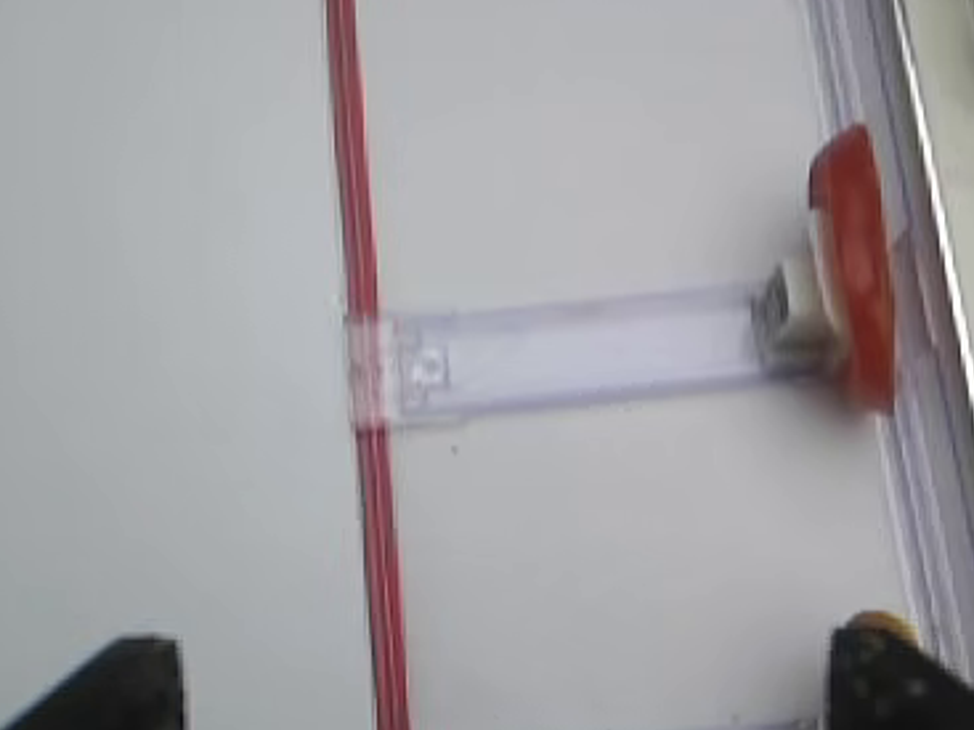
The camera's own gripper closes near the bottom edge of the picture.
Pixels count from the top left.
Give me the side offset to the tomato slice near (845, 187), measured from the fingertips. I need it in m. Right 0.099 meters.
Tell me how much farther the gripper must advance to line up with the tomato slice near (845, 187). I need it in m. 0.261 meters.
